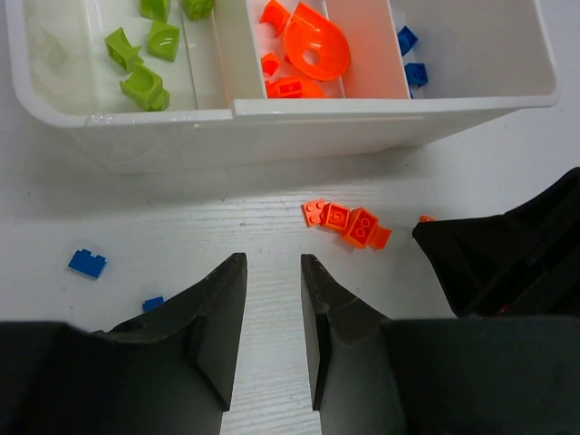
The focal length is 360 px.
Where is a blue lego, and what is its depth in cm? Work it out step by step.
Location: (91, 266)
Endpoints: (73, 256), (102, 270)
Size in the image = sqrt((102 - 73)**2 + (270 - 256)**2) = 32 px
Actual size ~ 1.6 cm
Distance from the camera = focal length * actual size / size in the image = 360 * 1.6 / 32 = 18.0 cm
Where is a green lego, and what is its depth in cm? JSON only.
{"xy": [123, 53], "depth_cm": 19.9}
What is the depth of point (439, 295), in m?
0.27
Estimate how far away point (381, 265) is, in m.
0.26
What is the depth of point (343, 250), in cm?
24.9
